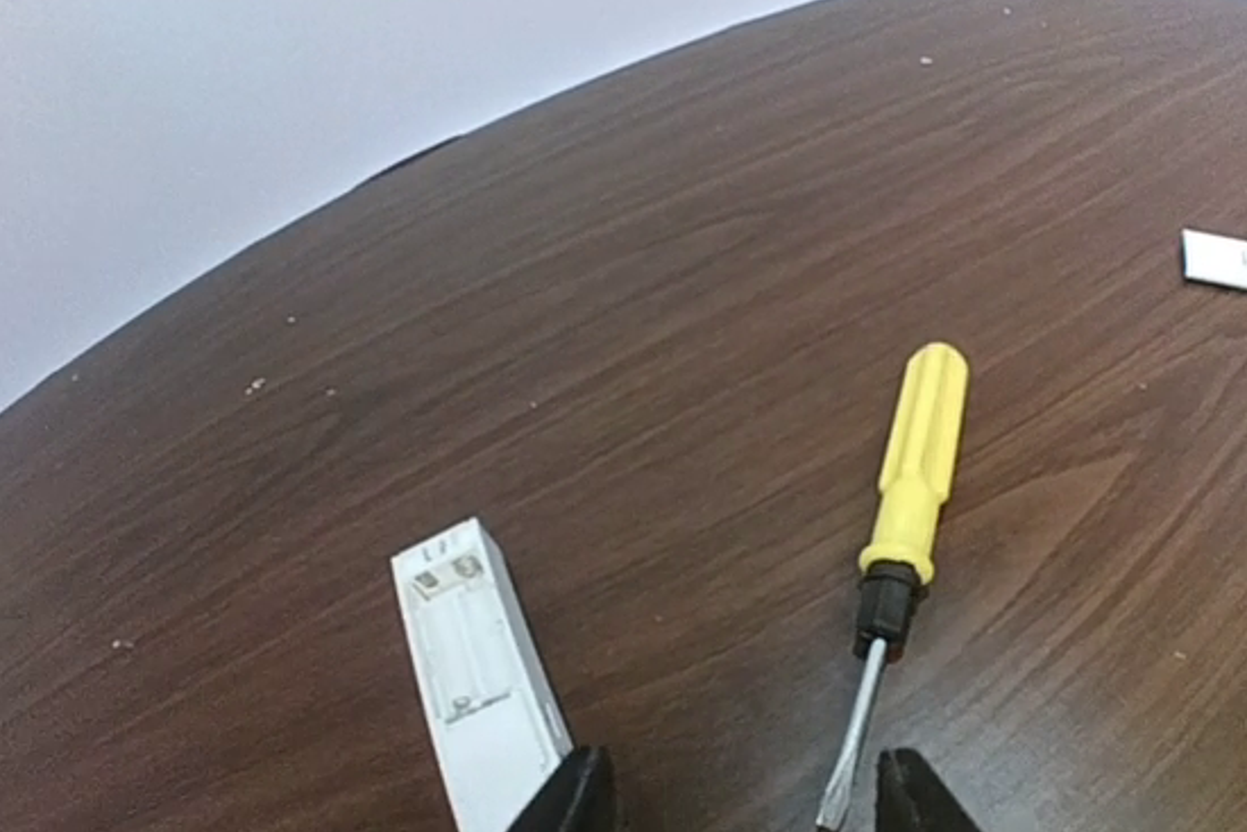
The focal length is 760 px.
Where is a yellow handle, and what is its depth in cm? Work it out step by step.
Position in the image: (921, 461)
Edge pixels: (888, 454), (952, 468)
Span in pixels = √((952 − 888)² + (468 − 454)²) = 66 px
True span ≈ 1.8 cm
Distance = focal length × true span / span in pixels = 760 × 1.8 / 66 = 20.7 cm
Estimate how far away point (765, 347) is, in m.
0.271
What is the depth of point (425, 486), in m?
0.251
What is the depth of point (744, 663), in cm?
18.8
